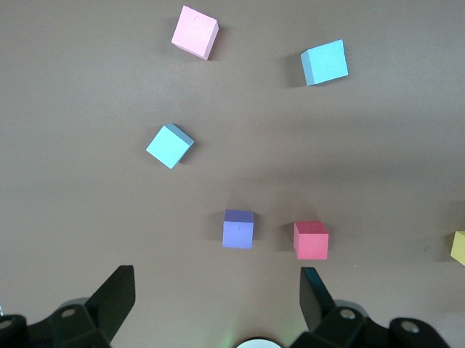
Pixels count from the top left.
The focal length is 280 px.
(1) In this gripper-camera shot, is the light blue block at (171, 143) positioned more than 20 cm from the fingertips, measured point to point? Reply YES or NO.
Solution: YES
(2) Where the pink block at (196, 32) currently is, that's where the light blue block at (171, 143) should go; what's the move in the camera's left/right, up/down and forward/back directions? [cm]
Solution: right: 5.3 cm, up: 18.4 cm, back: 5.1 cm
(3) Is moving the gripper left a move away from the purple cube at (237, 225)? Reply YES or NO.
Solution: YES
